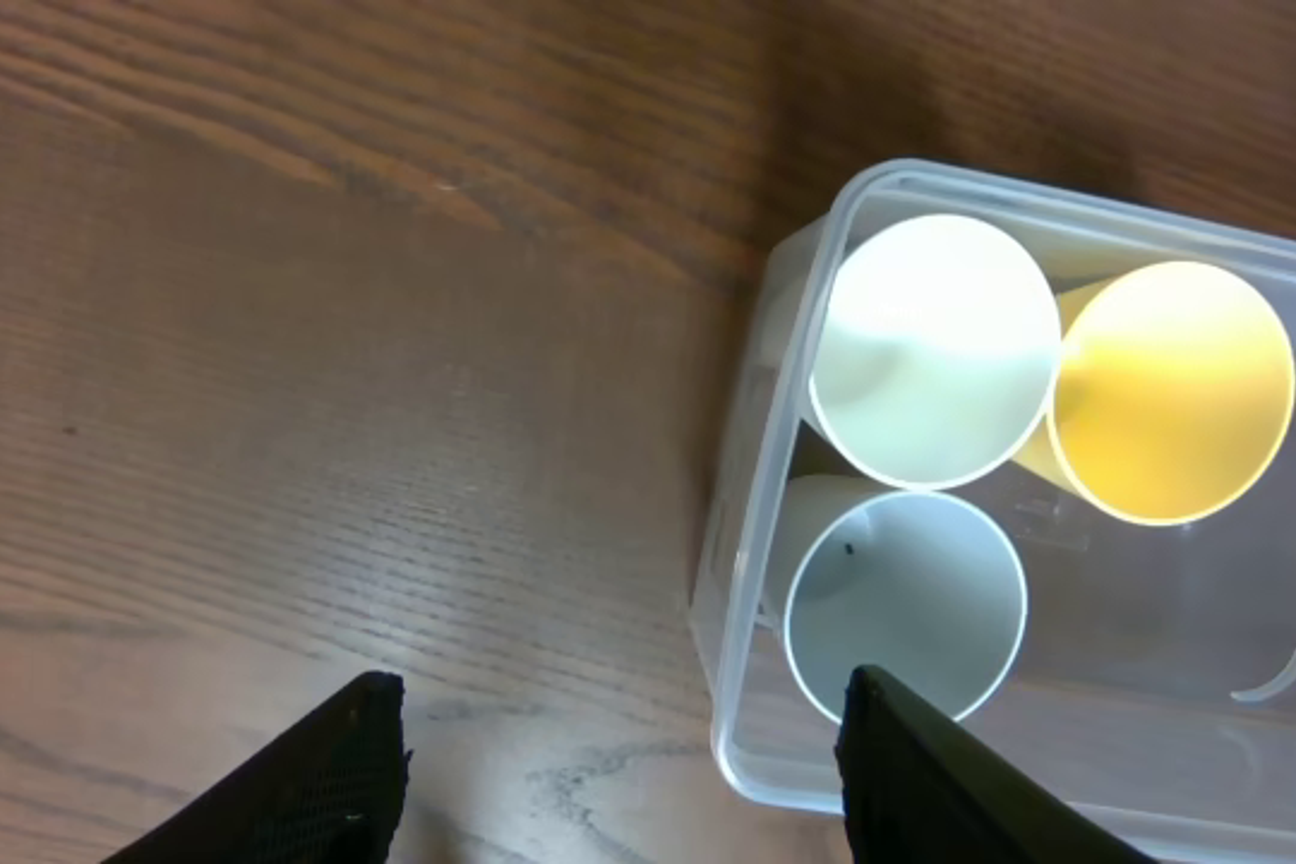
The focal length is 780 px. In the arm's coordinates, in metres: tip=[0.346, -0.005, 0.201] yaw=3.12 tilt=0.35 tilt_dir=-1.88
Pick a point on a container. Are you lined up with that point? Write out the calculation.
Container: pixel (1179, 706)
Going straight down, the gripper lands at: (544, 454)
Gap right in the image ≈ 0.287 m
Gap up in the image ≈ -0.116 m
Image right, in the arm's axes = (cos(yaw), sin(yaw)) = (cos(3.12), sin(3.12)) = (-1.000, 0.022)
Image up, in the arm's axes = (-sin(yaw), cos(yaw)) = (-0.022, -1.000)
Move = gap right × image right + gap up × image up = 0.287 × (-1.000, 0.022) + (-0.116) × (-0.022, -1.000) = (-0.284, 0.122) m
Target = tip + move = (0.346, -0.005) + (-0.284, 0.122) = (0.062, 0.117) m
Distance to move = √((-0.284)² + 0.122²) = 0.309 m
Lined up (within 0.02 m)? 0.309 ≥ 0.02, so no
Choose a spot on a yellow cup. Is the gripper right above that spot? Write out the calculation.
Yellow cup: pixel (1158, 440)
Going straight down, the gripper lands at: (544, 454)
Gap right in the image ≈ 0.201 m
Gap up in the image ≈ 0.014 m
Image right, in the arm's axes = (cos(yaw), sin(yaw)) = (cos(3.12), sin(3.12)) = (-1.000, 0.022)
Image up, in the arm's axes = (-sin(yaw), cos(yaw)) = (-0.022, -1.000)
Move = gap right × image right + gap up × image up = 0.201 × (-1.000, 0.022) + 0.014 × (-0.022, -1.000) = (-0.201, -0.010) m
Target = tip + move = (0.346, -0.005) + (-0.201, -0.010) = (0.145, -0.015) m
Distance to move = √((-0.201)² + (-0.010)²) = 0.201 m
Lined up (within 0.02 m)? 0.201 ≥ 0.02, so no
